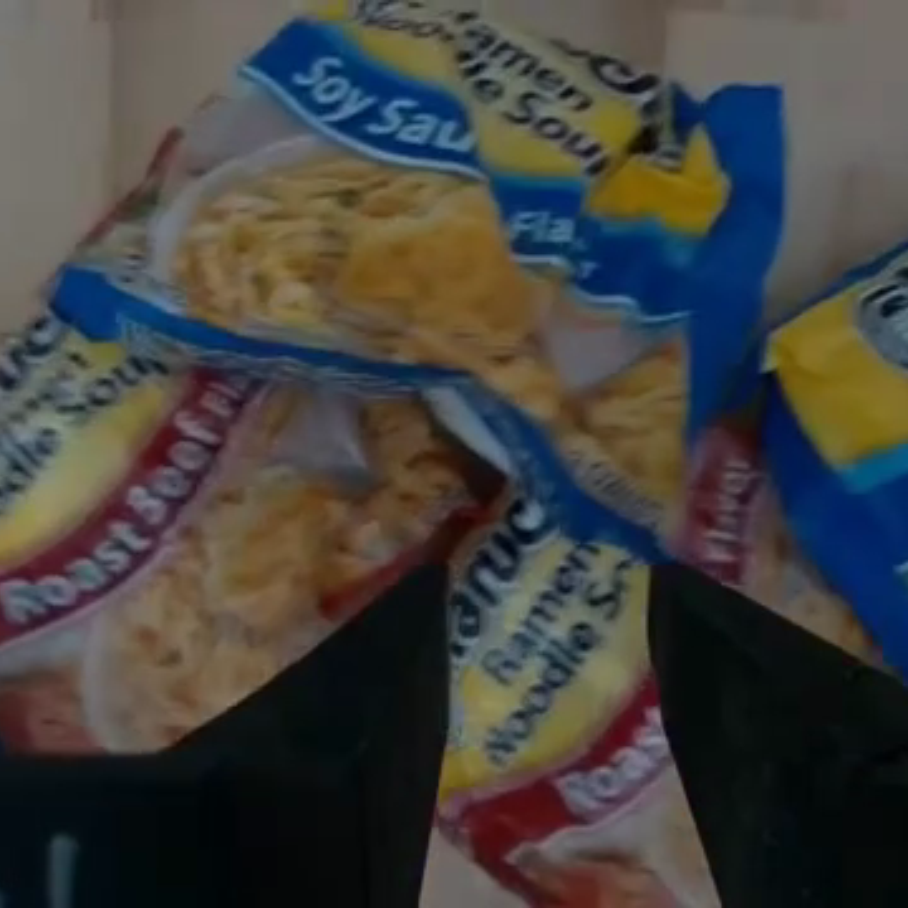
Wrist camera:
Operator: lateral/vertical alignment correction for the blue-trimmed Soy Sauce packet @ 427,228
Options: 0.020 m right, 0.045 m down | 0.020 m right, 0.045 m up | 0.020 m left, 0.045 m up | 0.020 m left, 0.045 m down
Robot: 0.020 m left, 0.045 m up
